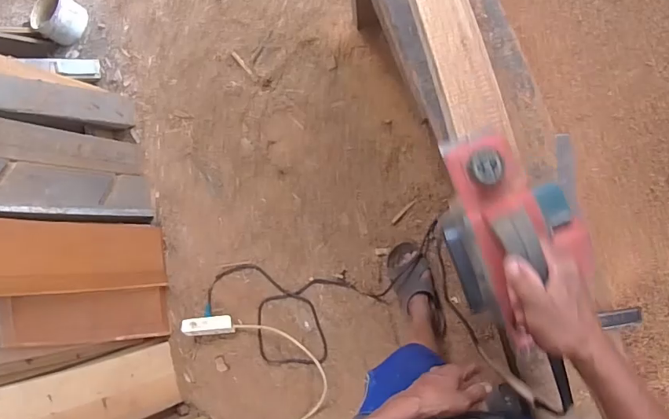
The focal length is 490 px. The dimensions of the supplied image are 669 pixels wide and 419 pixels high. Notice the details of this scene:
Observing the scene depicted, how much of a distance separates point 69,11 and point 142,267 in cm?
99.7

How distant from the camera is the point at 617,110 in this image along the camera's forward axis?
0.857m

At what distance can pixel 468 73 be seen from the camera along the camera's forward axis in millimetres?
580

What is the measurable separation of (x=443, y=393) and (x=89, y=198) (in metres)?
1.109

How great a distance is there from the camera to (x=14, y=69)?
1162 mm

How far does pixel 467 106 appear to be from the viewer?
0.580 meters

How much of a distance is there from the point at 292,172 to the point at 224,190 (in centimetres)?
21.6

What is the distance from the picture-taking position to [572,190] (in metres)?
0.679

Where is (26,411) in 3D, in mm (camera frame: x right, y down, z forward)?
(-754, 510, 934)

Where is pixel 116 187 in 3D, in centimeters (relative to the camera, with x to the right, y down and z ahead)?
(-66.4, -5.6, 137.1)

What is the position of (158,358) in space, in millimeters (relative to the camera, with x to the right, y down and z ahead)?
(-546, 466, 1383)

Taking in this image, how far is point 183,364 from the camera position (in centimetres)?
144.5

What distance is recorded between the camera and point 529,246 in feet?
1.400

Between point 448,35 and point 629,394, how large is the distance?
47.5cm

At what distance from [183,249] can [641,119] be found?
1307mm

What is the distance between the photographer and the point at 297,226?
144.9cm

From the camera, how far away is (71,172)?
4.038 ft
